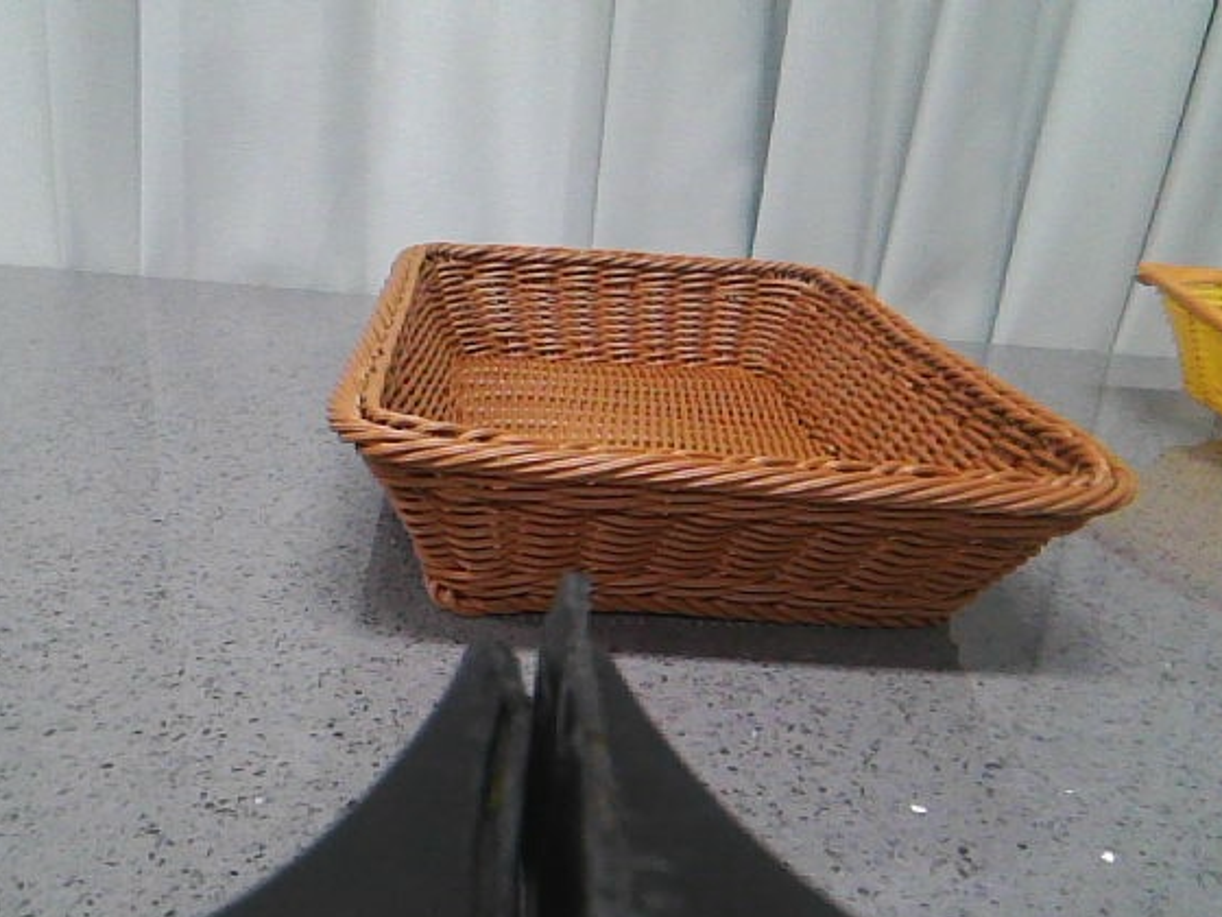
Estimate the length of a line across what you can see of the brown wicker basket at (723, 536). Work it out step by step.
True size ≈ 24.0 cm
Opposite edges: (330, 425), (1106, 447)
Apparent size = √((1106 − 330)² + (447 − 425)²) = 776 px
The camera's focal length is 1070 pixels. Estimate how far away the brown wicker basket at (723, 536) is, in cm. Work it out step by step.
Distance = focal length × true size ÷ apparent size = 1070 × 24.0 ÷ 776 = 33.1 cm
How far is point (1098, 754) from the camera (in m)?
0.297
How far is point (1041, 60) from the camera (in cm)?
74.4
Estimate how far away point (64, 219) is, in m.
0.750
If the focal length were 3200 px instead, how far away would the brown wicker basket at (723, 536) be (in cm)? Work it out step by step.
Distance = focal length × true size ÷ apparent size = 3200 × 24.0 ÷ 776 = 99.0 cm
